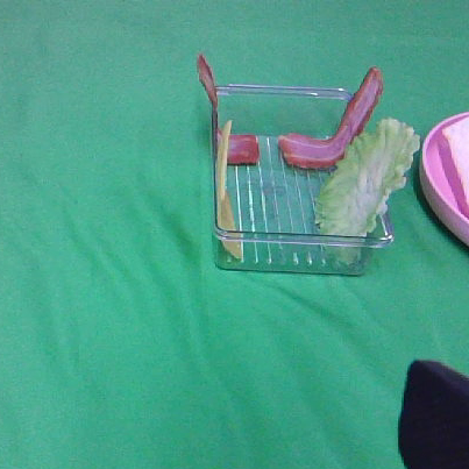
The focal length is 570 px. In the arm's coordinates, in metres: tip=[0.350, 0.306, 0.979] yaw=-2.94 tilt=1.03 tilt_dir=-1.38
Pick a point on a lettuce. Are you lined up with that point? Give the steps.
Lettuce: pixel (350, 200)
Spot straight below the gripper: below the image
Offset right in the image ~ 0.160 m
Offset up in the image ~ 0.277 m
Image right, in the arm's axes = (cos(yaw), sin(yaw)) = (cos(-2.94), sin(-2.94)) = (-0.980, -0.200)
Image up, in the arm's axes = (-sin(yaw), cos(yaw)) = (0.200, -0.980)
Move = offset right * image right + offset up * image up = 0.160 * (-0.980, -0.200) + 0.277 * (0.200, -0.980) = (-0.101, -0.303) m
Goal = tip + move = (0.350, 0.306) + (-0.101, -0.303) = (0.249, 0.003) m
Length of the move = sqrt((-0.101)**2 + (-0.303)**2) = 0.319 m
Lined up (within 0.02 m)? 0.319 >= 0.02, so no
